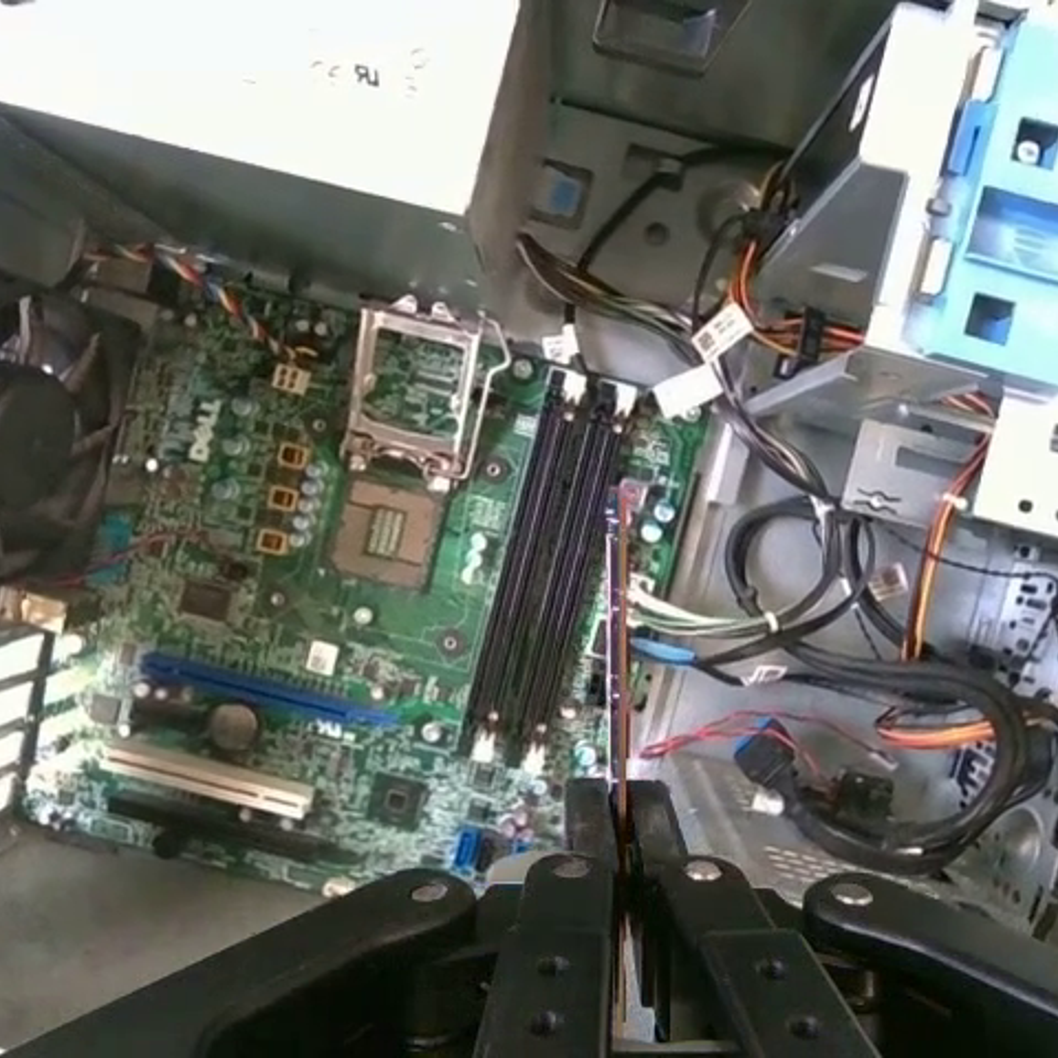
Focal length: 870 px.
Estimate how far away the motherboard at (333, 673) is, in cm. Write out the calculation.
Actual size ~ 24.4 cm
Edge pixels: (286, 880), (416, 315)
Apparent size = sqrt((416 - 286)**2 + (880 - 315)**2) = 580 px
Depth = focal length * actual size / apparent size = 870 * 24.4 / 580 = 36.6 cm
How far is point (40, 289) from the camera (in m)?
0.251
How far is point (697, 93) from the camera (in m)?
0.327
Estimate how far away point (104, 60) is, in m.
0.217
